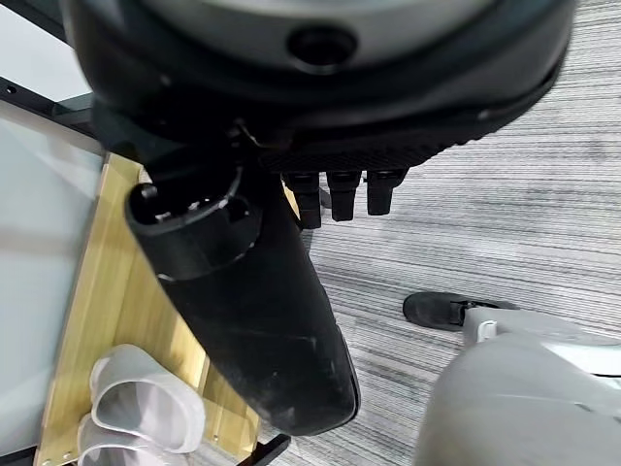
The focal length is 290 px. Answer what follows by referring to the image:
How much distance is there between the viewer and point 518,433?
93 mm

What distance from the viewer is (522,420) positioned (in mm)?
100

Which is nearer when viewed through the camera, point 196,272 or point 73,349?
point 196,272

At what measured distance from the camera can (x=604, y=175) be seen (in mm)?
489

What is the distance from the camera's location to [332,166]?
0.239 ft

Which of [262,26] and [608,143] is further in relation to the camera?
[608,143]

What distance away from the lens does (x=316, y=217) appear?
0.472 ft

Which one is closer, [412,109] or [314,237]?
[412,109]

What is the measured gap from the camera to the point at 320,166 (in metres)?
0.07

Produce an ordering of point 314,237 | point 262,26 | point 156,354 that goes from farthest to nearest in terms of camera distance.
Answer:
point 314,237 → point 156,354 → point 262,26

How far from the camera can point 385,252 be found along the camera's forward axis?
61.8 cm

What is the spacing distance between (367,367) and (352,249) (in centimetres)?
24.8

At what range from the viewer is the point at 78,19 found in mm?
42

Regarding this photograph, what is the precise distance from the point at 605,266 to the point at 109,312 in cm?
82.6

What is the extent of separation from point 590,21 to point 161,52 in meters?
0.81

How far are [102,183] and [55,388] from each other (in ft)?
1.07

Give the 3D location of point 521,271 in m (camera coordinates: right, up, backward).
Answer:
(0.373, -0.053, -0.517)

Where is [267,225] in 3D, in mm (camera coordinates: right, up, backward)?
(-11, 4, -75)

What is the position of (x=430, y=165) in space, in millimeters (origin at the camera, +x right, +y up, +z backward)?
(249, 157, -607)

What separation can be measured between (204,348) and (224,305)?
20 millimetres

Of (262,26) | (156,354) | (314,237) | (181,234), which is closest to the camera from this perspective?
(262,26)

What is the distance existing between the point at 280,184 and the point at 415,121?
39mm

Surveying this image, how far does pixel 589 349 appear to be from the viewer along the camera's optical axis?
0.712 ft
